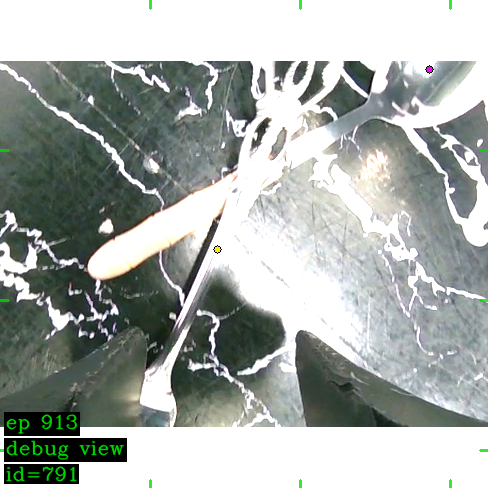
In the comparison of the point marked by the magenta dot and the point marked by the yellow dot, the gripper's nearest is the point marked by the yellow dot.
